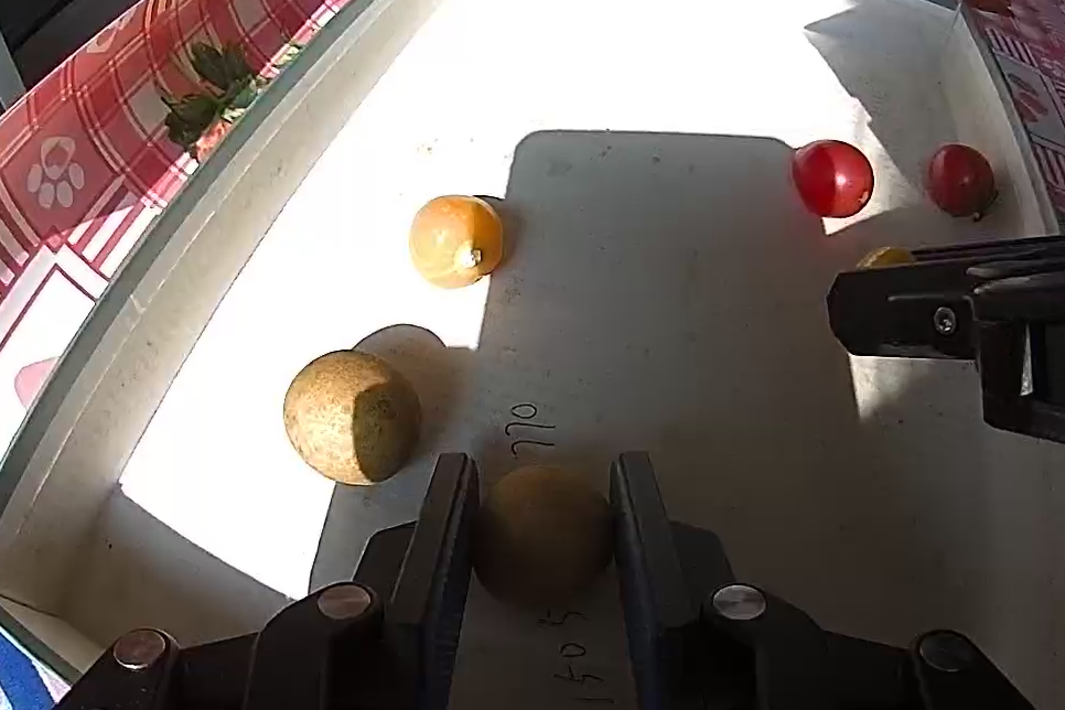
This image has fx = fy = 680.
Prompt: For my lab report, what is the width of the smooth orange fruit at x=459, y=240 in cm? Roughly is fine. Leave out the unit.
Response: 2

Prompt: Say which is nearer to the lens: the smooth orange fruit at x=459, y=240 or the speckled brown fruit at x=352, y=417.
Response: speckled brown fruit

